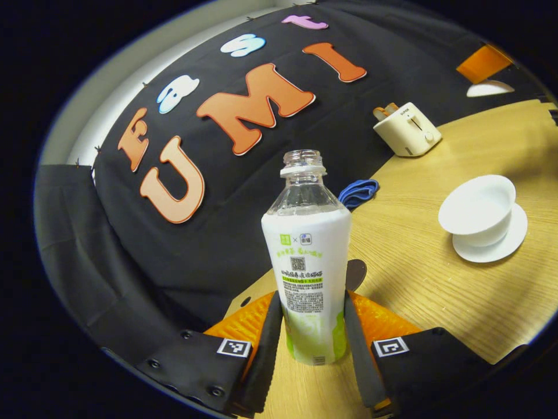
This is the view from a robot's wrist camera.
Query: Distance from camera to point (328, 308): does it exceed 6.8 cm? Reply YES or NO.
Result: YES.
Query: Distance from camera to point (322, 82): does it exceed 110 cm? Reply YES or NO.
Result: NO.
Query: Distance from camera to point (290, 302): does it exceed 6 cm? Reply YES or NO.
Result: YES.
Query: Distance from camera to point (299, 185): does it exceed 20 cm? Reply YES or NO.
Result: NO.
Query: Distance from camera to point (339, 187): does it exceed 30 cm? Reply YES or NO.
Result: YES.
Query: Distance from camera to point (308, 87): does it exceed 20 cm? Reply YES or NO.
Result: YES.
